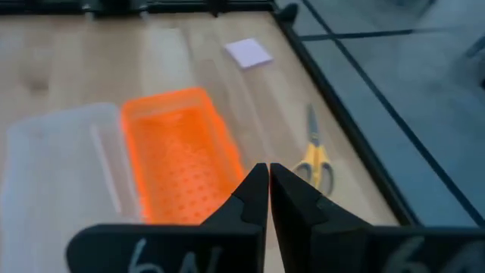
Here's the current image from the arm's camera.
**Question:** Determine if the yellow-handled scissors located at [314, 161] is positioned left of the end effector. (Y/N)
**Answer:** N

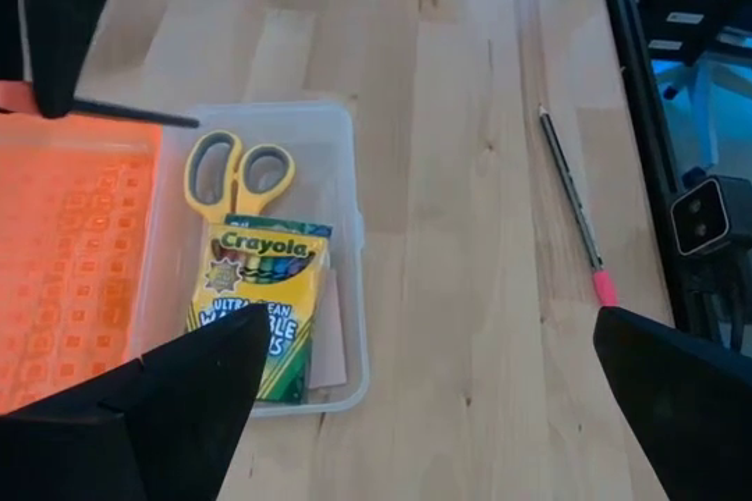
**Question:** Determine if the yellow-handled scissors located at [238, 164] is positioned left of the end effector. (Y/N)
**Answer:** Y

